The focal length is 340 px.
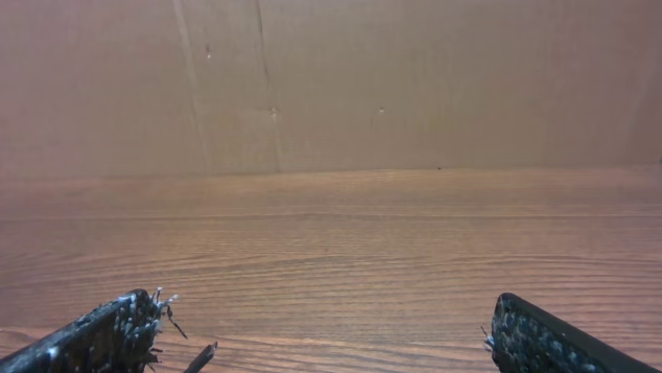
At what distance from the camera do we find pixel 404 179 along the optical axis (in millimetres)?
587

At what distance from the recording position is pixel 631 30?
0.499 meters

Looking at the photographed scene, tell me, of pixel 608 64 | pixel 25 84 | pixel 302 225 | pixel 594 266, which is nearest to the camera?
pixel 594 266

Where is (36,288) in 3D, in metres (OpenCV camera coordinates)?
(-0.347, 0.121, 0.394)

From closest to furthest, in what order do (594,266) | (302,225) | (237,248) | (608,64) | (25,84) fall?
(594,266) → (237,248) → (302,225) → (608,64) → (25,84)

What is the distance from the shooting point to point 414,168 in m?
0.622

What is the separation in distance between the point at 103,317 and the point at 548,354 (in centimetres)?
9.6

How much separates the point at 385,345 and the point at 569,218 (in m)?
0.318

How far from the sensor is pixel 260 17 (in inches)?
21.43

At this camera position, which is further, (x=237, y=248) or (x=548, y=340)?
(x=237, y=248)

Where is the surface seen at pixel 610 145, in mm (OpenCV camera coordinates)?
(473, -69, 571)

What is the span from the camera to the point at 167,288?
1.244ft

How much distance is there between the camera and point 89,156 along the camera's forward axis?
0.683 m

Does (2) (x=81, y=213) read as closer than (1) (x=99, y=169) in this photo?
Yes

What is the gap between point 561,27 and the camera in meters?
0.506

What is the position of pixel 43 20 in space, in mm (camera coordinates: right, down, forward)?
(-500, -289, 579)

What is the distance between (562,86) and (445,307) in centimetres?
43.8

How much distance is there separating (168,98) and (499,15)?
573 millimetres

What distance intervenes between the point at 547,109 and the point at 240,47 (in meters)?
0.522

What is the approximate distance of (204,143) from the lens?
647 mm

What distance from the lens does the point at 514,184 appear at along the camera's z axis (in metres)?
0.537

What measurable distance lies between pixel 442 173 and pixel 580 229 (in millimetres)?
222
